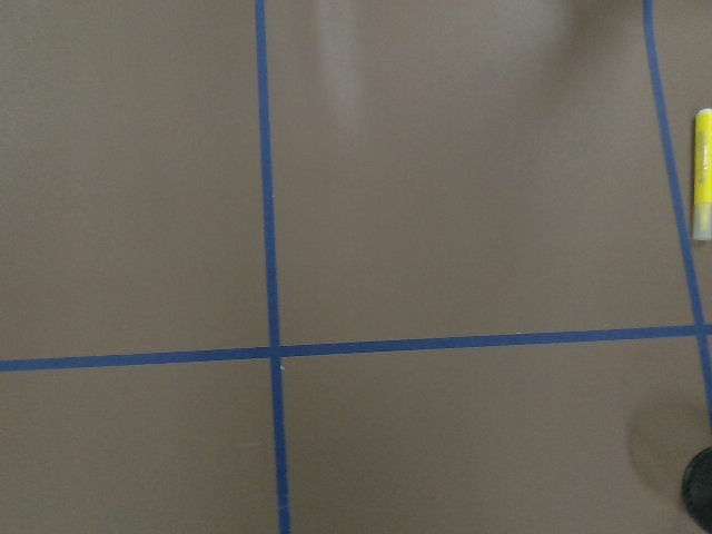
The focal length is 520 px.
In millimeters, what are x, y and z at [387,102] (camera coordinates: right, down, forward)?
(31, -160, 497)

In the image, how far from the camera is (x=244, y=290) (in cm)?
48.1

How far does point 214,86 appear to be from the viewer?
501 millimetres

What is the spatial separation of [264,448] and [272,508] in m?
0.053

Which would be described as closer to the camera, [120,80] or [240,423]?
[240,423]

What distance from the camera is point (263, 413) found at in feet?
1.544

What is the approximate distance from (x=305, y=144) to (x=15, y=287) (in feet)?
1.001

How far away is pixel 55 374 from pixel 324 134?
33.7 centimetres

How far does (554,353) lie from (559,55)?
286 mm

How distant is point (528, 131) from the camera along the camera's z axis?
49.3 cm

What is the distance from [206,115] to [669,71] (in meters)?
0.449

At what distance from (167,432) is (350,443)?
167mm

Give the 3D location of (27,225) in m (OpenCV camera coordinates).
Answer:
(-0.313, -0.042, 0.490)

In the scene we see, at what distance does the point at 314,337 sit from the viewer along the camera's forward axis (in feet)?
1.564

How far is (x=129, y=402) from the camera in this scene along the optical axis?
473 mm

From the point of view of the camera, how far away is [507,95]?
1.630ft

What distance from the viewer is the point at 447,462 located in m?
0.465

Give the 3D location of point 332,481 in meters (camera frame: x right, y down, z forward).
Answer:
(-0.022, 0.191, 0.465)

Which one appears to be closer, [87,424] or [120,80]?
[87,424]

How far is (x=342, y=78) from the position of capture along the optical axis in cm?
50.0
